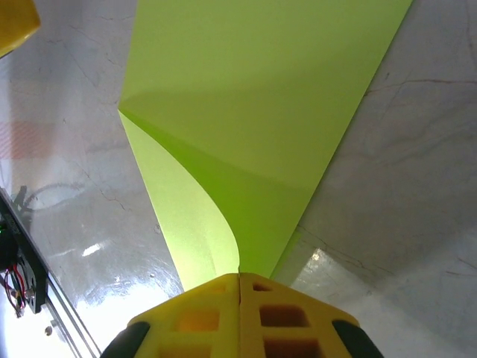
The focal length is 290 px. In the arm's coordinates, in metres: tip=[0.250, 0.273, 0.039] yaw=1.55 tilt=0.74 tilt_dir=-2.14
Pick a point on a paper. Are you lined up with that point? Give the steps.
Paper: pixel (254, 111)
Where the gripper would land if lowered vertically: (285, 261)
Error right in the picture ≈ -0.010 m
Error up in the picture ≈ 0.059 m
Picture right, in the arm's axes = (cos(yaw), sin(yaw)) = (cos(1.55), sin(1.55)) = (0.021, 1.000)
Picture up, in the arm's axes = (-sin(yaw), cos(yaw)) = (-1.000, 0.021)
Move = error right * picture right + error up * picture up = -0.010 * (0.021, 1.000) + 0.059 * (-1.000, 0.021) = (-0.059, -0.009) m
New position = tip + move = (0.250, 0.273) + (-0.059, -0.009) = (0.191, 0.264) m
Length of the move = sqrt((-0.059)^2 + (-0.009)^2) = 0.060 m
Lined up (within 0.02 m)? 0.060 >= 0.02, so no
